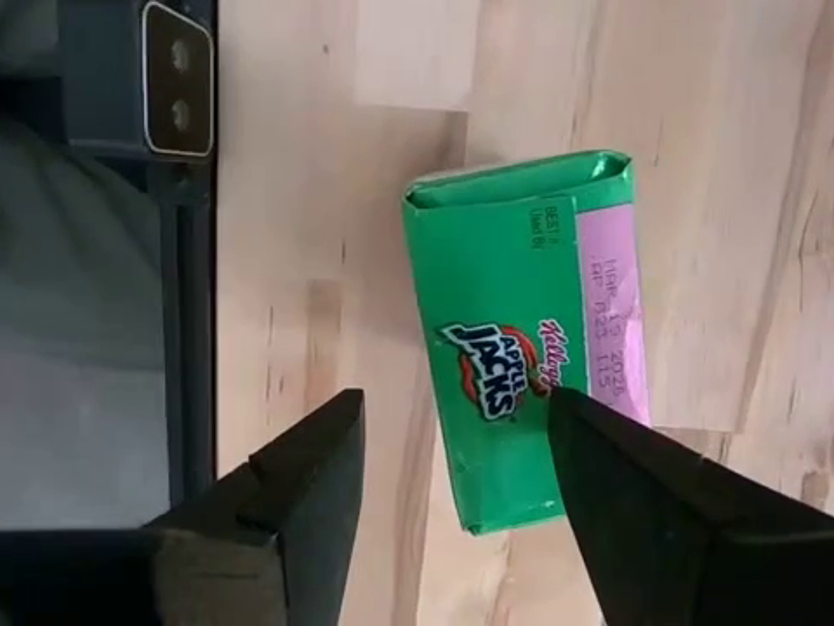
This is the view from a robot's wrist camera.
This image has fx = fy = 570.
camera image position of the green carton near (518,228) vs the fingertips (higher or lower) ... higher
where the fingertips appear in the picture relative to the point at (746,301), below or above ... below
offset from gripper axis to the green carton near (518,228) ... right: 9 millimetres / up: 34 millimetres
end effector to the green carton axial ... 8 millimetres
